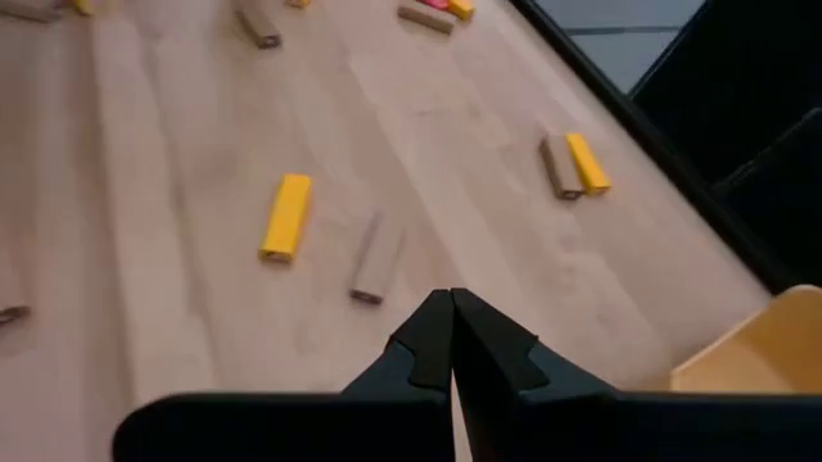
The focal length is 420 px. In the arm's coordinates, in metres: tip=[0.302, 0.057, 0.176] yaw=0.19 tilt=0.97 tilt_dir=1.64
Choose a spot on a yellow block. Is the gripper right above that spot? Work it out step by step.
Yellow block: at (289, 211)
Spot straight below the gripper: (382, 426)
Gap right in the image ≈ -0.080 m
Gap up in the image ≈ 0.148 m
Image right, in the arm's axes = (cos(yaw), sin(yaw)) = (cos(0.19), sin(0.19)) = (0.982, 0.189)
Image up, in the arm's axes = (-sin(yaw), cos(yaw)) = (-0.189, 0.982)
Move = gap right × image right + gap up × image up = -0.080 × (0.982, 0.189) + 0.148 × (-0.189, 0.982) = (-0.107, 0.130) m
New position = tip + move = (0.302, 0.057) + (-0.107, 0.130) = (0.195, 0.187) m
Distance to move = √((-0.107)² + 0.130²) = 0.168 m
Lined up (within 0.02 m)? 0.168 ≥ 0.02, so no
